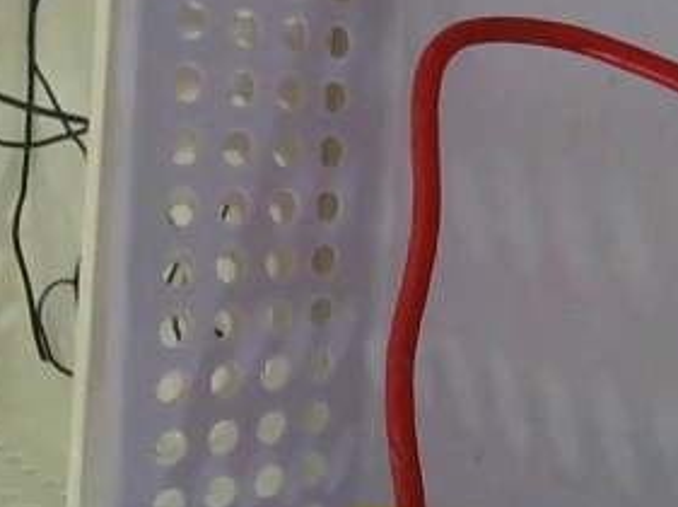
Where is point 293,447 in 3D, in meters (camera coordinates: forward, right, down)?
(0.262, -0.012, 0.053)

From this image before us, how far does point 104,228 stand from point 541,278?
0.105 metres

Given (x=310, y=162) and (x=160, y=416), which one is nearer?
(x=160, y=416)

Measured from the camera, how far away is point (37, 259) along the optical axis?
0.415 meters

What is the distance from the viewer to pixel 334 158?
0.854ft

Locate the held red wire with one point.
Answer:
[601,44]

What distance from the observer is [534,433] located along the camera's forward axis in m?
0.238

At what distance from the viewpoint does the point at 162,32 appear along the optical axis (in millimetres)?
219

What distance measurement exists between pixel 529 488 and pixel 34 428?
0.829 feet

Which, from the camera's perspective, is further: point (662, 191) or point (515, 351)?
point (515, 351)

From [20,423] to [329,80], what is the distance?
0.818 ft

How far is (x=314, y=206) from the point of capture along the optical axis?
25.6cm

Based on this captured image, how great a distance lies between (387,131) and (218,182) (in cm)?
5.6

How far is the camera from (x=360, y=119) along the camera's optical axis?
10.31 inches

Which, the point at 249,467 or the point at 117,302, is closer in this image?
the point at 117,302

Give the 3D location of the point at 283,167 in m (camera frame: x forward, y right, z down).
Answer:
(0.247, -0.014, -0.022)

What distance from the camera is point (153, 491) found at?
0.766 ft

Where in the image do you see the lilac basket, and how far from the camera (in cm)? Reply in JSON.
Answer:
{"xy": [266, 109], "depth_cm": 24.1}

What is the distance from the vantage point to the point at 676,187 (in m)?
0.206
